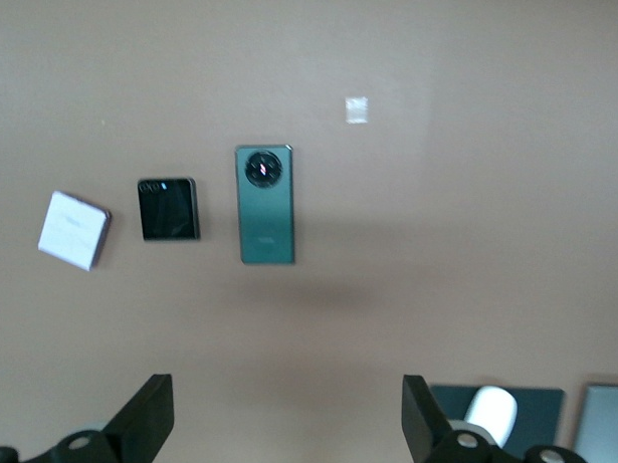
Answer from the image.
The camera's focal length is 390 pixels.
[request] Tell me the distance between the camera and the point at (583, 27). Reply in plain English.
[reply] I'd say 18.1 inches.
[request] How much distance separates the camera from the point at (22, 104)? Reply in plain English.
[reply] It's 19.5 inches away.
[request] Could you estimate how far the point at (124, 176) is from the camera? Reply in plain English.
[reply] Roughly 20.2 inches.
